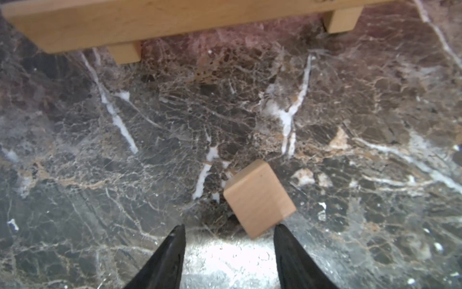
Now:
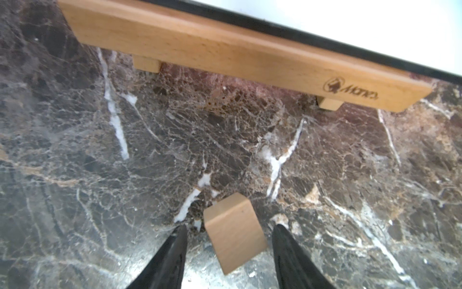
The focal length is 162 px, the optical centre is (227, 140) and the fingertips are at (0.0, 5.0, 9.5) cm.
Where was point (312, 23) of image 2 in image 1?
out of view
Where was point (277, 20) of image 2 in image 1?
out of view
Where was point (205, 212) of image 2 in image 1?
[218, 184]
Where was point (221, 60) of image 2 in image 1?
[177, 14]
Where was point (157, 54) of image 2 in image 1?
[115, 35]
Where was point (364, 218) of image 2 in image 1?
[415, 150]
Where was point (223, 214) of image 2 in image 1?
[239, 182]
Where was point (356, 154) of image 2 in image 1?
[392, 76]
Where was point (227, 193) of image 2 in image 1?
[239, 161]
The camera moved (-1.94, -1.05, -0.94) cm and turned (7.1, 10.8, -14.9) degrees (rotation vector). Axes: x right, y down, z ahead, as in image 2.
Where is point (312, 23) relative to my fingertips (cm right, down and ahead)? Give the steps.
Same point in image 1: out of view, so can't triangulate
Estimated depth ≈ 8.6 cm
Right of the camera ≈ 4.5 cm
Down from the camera ≈ -5.7 cm
Offset = (right, down, depth) - fingertips = (4.5, -5.7, 8.6) - (0.0, 5.0, 9.5) = (4.5, -10.7, -0.9) cm
Is that point where the fingertips would close? no
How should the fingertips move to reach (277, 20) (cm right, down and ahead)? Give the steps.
Same point in image 1: out of view, so can't triangulate
Estimated depth ≈ 8.4 cm
Right of the camera ≈ 2.6 cm
Down from the camera ≈ -5.8 cm
Offset = (right, down, depth) - fingertips = (2.6, -5.8, 8.4) - (0.0, 5.0, 9.5) = (2.6, -10.8, -1.1) cm
Is that point where the fingertips would close? no
